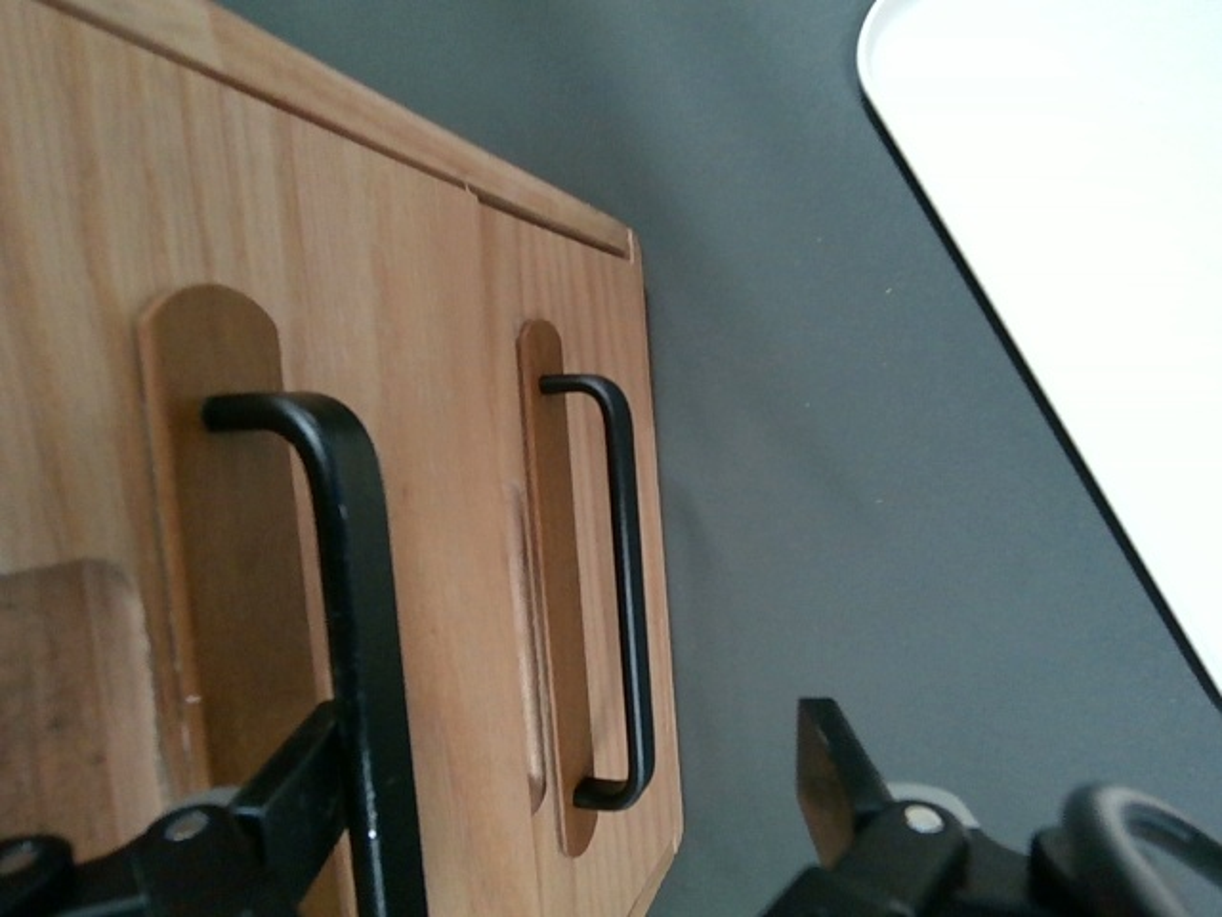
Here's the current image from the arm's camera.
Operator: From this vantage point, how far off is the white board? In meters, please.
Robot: 0.319
